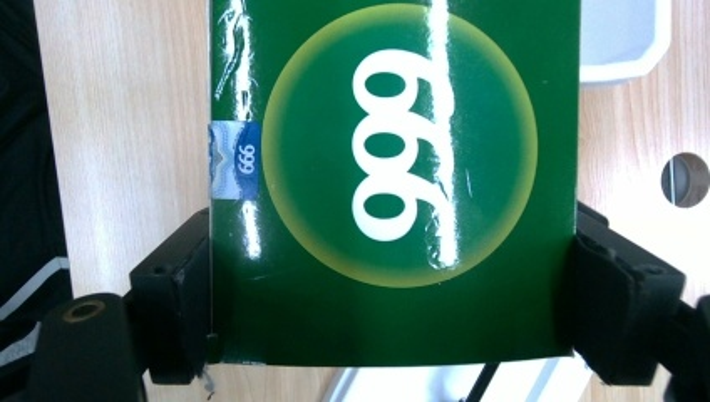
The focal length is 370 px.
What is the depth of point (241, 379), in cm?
28.1
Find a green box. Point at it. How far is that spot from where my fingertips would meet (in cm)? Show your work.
Where the fingertips would meet: at (383, 221), depth ~ 11.2 cm
Green box: at (392, 128), depth ~ 7.6 cm
Forward = object depth - fingertip depth = 7.6 - 11.2 = -3.6 cm
Right of the fingertips ~ -0.1 cm
Down from the fingertips ~ -2.2 cm
Straight-line distance = sqrt(forward**2 + right**2 + down**2) = sqrt((-3.6)**2 + (-0.1)**2 + (-2.2)**2) = 4.2 cm
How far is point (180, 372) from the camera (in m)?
0.071
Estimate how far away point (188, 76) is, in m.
0.269
